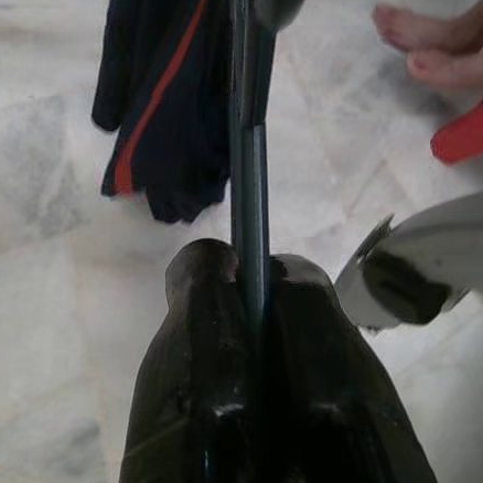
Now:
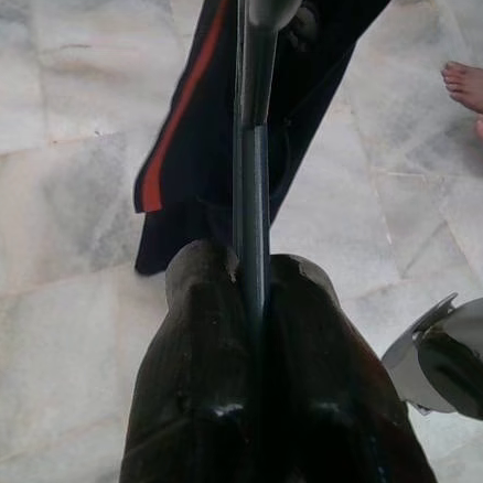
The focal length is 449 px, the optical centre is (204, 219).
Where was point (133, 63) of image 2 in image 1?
[63, 22]
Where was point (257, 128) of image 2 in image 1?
on the gripper
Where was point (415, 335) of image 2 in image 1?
[359, 259]
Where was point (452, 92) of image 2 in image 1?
[382, 33]
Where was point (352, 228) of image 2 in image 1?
[298, 173]
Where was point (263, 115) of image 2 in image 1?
on the gripper
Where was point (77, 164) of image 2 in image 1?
[15, 132]
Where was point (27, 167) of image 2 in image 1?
out of view
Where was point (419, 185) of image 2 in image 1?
[358, 127]
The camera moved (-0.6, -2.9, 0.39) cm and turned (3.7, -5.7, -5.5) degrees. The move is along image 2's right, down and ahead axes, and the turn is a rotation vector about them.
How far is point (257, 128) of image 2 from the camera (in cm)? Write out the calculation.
Match in image 1: it moves with the camera, so can't triangulate
Estimated depth ≈ 8.9 cm
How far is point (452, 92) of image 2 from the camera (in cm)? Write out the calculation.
Match in image 1: (382, 33)
Lens distortion: small
With the camera's turn undone = (382, 33) rotated by (-3.7, 5.7, 5.5) degrees = (447, 79)
Disparity in y = 79 - 92 = -13 px
Pixels from centre = 79 - 219 = -140 px
Depth = (focal length · move down - pixels from centre · move ahead) / disparity = (449 · (-2.9) - (-140) · 0.39) / (-13) = (-1302.1 - (-54.6)) / (-13) = -1247.5 / (-13) = 96.0 cm
